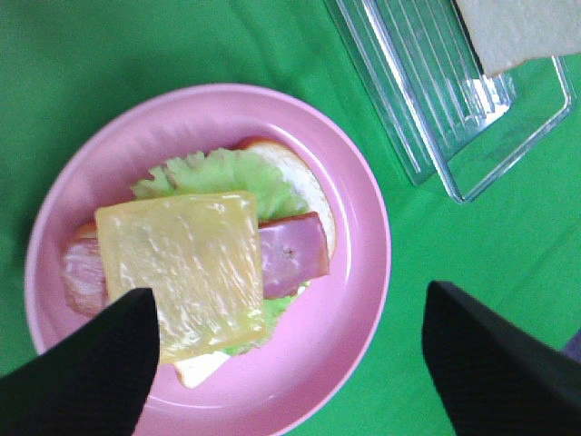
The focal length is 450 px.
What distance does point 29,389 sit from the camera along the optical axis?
0.238 ft

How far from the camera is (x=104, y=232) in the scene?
0.217 m

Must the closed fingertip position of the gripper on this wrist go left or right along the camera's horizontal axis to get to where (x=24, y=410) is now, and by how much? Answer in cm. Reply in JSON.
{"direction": "left", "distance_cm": 3.9}

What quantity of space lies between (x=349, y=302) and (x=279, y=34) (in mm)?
183

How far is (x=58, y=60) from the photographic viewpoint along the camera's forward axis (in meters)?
0.232

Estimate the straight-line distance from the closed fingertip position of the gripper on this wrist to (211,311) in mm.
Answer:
135

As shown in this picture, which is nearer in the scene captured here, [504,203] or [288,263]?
[288,263]

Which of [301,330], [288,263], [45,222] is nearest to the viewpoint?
[45,222]

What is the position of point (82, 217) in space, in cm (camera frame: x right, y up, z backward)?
(-10.7, -1.0, -23.4)

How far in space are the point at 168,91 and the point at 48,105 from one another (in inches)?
2.42

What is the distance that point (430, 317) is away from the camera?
0.116m

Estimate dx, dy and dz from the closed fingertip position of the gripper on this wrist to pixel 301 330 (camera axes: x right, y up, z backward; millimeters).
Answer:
(9, -58, -186)

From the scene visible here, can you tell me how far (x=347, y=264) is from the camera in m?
0.311

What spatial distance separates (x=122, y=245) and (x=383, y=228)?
0.163m

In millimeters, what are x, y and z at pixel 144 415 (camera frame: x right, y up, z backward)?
(-81, -123, -255)

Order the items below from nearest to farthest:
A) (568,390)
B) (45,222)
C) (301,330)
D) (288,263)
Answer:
(568,390) → (45,222) → (288,263) → (301,330)

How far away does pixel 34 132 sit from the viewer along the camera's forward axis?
231 mm

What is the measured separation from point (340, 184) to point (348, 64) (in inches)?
3.26

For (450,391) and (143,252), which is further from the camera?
(143,252)

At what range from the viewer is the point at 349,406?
33.6cm

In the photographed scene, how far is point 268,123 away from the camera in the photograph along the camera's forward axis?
26.7 cm

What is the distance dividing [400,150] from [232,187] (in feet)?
0.469

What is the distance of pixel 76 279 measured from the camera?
8.67 inches

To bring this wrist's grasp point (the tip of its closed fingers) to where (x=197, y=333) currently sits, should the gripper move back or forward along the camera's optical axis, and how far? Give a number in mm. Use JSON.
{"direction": "forward", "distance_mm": 120}

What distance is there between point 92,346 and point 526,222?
39.9 cm

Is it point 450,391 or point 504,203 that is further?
point 504,203

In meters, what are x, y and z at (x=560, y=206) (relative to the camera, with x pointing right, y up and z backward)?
(0.251, -0.008, -0.418)
